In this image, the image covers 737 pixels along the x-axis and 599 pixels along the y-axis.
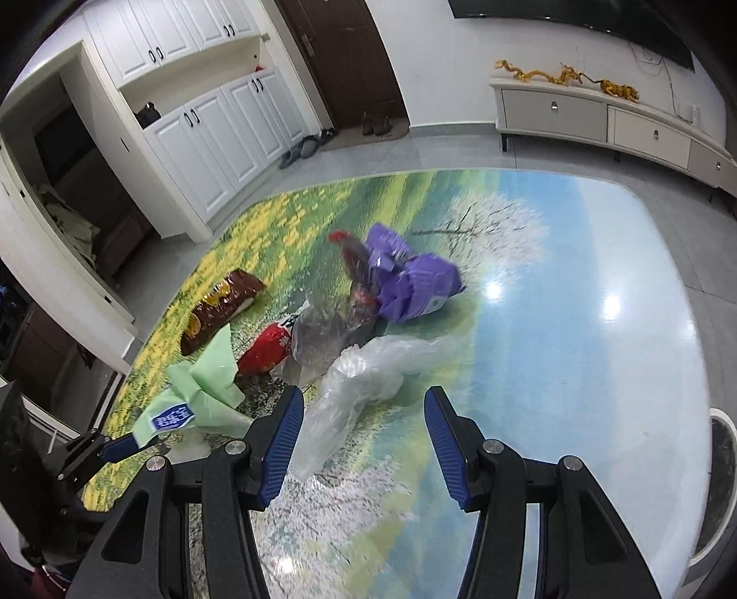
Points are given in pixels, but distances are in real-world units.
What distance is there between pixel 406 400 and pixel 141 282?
2.56m

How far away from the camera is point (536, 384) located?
13.5cm

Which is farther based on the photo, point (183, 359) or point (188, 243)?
point (188, 243)

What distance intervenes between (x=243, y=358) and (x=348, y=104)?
2756 millimetres

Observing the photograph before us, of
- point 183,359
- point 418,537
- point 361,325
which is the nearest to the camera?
point 418,537

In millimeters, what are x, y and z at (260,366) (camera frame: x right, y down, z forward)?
(-73, 32, 188)

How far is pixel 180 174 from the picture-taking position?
53.14 inches

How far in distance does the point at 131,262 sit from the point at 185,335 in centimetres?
335.3

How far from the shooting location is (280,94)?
181.1 centimetres

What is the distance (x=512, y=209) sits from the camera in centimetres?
22.3

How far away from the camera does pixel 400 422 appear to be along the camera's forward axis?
0.497ft

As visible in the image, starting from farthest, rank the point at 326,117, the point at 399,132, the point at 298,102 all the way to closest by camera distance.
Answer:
the point at 326,117
the point at 298,102
the point at 399,132

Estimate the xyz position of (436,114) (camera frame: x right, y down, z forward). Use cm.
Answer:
(47.0, -133.9, 142.9)

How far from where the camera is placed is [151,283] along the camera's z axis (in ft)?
5.49

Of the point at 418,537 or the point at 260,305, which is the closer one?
the point at 418,537

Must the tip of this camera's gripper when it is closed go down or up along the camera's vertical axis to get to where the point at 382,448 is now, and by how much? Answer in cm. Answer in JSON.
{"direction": "down", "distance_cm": 3.4}

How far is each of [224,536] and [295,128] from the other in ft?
9.15

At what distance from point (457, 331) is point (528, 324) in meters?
0.05

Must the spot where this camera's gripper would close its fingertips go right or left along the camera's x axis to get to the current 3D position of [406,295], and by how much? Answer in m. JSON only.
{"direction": "right", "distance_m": 0.023}

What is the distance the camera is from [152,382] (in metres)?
0.25

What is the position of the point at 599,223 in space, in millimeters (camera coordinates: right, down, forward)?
(213, -89, 179)

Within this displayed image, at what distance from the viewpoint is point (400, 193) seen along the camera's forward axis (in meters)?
0.29

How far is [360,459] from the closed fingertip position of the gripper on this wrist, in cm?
4.4

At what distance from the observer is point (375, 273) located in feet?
0.57

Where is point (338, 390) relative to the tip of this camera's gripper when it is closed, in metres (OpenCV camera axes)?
(-0.015, 0.001, 0.019)

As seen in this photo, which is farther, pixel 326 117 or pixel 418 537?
pixel 326 117

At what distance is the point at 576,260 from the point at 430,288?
12.9 cm
